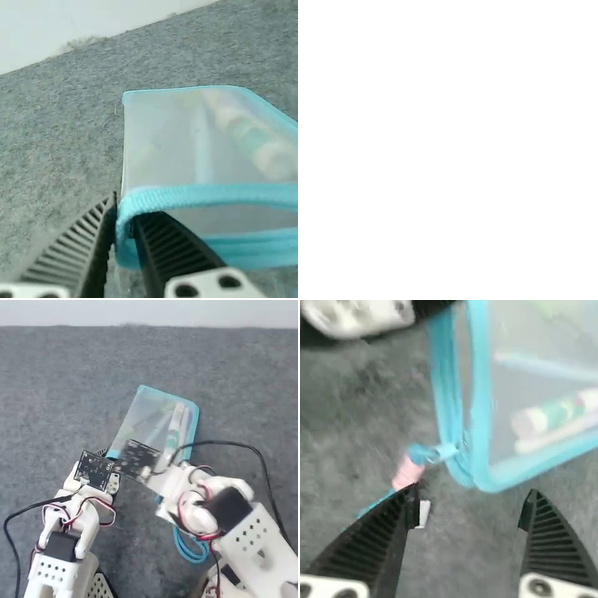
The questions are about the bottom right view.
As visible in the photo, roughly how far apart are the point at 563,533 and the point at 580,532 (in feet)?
0.62

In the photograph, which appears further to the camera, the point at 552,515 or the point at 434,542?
the point at 434,542

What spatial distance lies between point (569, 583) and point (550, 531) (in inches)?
1.00

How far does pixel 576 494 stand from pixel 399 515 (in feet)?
0.68

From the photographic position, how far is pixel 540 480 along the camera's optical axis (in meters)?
0.25

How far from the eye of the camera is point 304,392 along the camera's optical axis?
0.681 feet

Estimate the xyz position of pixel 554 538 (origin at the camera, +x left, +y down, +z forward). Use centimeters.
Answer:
(-3.6, 3.1, 9.7)

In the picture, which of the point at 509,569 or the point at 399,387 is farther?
the point at 509,569

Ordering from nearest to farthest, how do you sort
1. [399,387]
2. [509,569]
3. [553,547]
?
[553,547] < [399,387] < [509,569]

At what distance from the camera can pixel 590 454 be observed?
0.26 m

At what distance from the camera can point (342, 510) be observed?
216 mm

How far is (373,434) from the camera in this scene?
0.717ft

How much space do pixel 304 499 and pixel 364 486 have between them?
4.4cm

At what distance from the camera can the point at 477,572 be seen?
0.24 metres

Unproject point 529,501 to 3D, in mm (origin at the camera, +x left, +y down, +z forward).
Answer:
(-35, 23, 121)

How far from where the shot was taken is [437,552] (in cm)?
23.4

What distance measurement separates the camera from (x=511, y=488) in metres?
0.25

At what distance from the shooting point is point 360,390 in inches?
8.49

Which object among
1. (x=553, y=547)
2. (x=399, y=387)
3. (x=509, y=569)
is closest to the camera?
(x=553, y=547)

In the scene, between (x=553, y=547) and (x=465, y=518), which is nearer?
(x=553, y=547)

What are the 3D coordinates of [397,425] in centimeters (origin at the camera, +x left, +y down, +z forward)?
(4.1, -1.9, 22.2)

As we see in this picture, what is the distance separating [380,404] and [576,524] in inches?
8.10
